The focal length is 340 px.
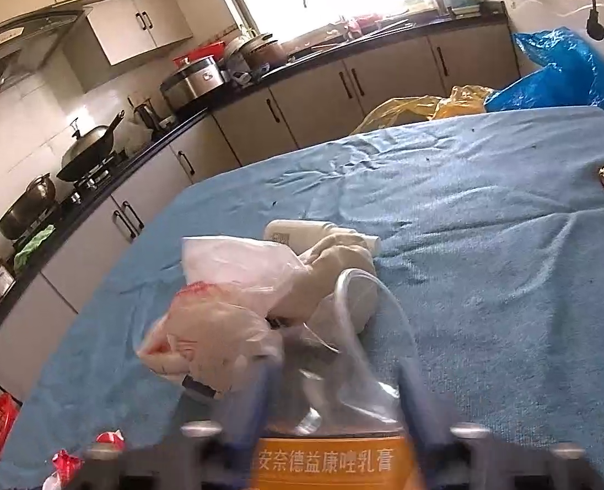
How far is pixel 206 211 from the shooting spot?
1.575 ft

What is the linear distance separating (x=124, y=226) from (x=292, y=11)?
1580 mm

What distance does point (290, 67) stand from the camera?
1390 mm

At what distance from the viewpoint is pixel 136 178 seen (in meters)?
1.218

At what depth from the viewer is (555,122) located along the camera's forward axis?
0.294m

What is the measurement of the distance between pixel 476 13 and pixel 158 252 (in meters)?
1.757

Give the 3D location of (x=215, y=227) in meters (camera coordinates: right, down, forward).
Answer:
(-0.108, -0.023, 0.416)

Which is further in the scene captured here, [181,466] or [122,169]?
[122,169]

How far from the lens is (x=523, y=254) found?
0.185 m

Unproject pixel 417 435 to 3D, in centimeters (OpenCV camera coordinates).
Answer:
(2.8, 4.8, 7.2)

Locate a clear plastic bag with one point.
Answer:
(339,370)

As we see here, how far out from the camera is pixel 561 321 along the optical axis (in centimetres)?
13.8

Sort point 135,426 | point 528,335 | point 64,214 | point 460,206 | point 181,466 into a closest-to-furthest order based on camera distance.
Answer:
point 181,466 → point 528,335 → point 135,426 → point 460,206 → point 64,214

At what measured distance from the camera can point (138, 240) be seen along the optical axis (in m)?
0.532

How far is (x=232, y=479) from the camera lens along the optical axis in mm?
61

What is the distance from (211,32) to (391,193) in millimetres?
2158

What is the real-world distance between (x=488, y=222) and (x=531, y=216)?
0.113 feet

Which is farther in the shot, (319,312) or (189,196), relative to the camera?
(189,196)
